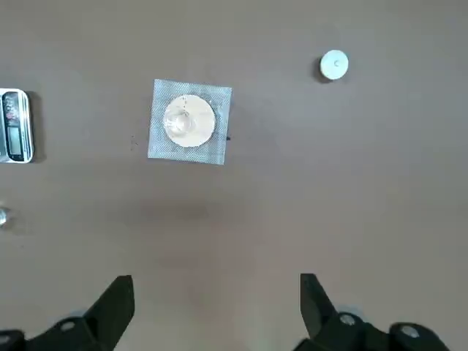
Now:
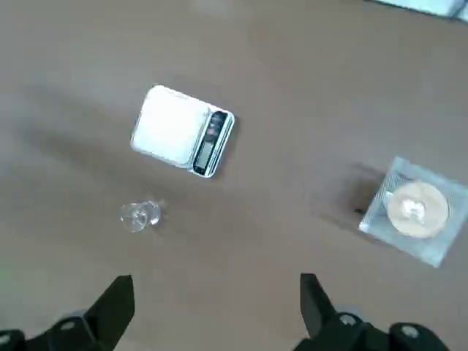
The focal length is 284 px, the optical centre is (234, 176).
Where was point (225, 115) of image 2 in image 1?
[16, 93]
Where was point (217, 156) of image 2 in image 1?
[27, 137]
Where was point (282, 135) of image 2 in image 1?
[84, 94]
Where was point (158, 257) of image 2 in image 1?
[24, 253]
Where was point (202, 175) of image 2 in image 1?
[22, 161]
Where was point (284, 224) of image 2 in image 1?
[121, 178]
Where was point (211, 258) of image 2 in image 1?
[72, 233]
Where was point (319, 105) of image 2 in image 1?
[104, 52]
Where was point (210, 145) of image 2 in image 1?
[16, 128]
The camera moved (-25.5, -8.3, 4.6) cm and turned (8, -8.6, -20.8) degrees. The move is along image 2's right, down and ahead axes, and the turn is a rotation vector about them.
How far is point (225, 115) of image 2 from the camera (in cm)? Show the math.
In image 1: (16, 93)
Lens distortion: small
With the camera's turn undone = (16, 93) rotated by (-8, 8.6, 20.8) degrees = (114, 84)
Shift in x = 114 - 225 = -111 px
Pixels from centre = 114 - 234 = -120 px
Depth = (focal length × move right - pixels from centre × move ahead) / shift = (284 × (-25.5) - (-120) × 4.6) / (-111) = (-7242 - (-552)) / (-111) = -6690 / (-111) = 60.3 cm
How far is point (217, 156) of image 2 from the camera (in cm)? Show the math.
In image 1: (27, 137)
Lens distortion: small
With the camera's turn undone = (27, 137) rotated by (-8, 8.6, 20.8) degrees = (106, 122)
Shift in x = 106 - 217 = -111 px
Pixels from centre = 106 - 234 = -128 px
Depth = (focal length × move right - pixels from centre × move ahead) / shift = (284 × (-25.5) - (-128) × 4.6) / (-111) = (-7242 - (-588.8)) / (-111) = -6653.2 / (-111) = 59.9 cm
